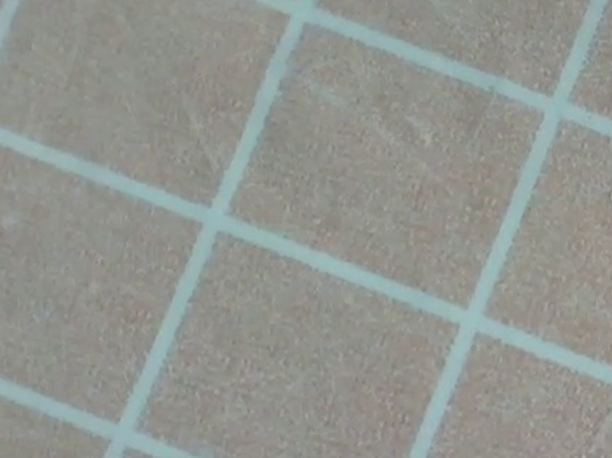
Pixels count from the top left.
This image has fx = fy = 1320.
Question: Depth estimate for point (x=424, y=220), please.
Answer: 9.5 inches

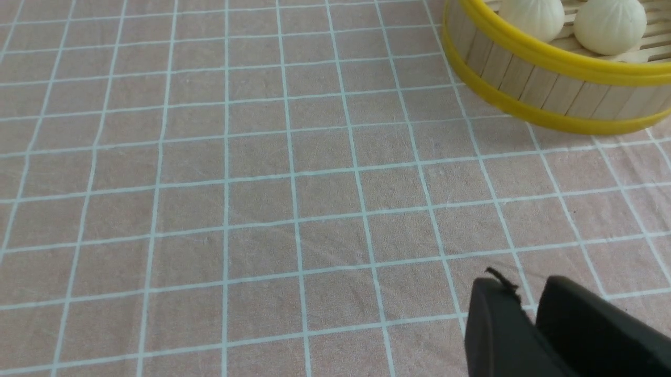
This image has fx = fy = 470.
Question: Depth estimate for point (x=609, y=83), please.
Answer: 13.2 inches

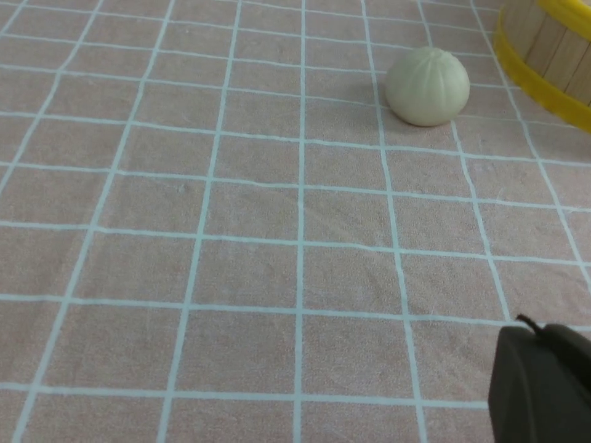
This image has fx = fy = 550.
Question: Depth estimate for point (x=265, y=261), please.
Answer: 10.3 inches

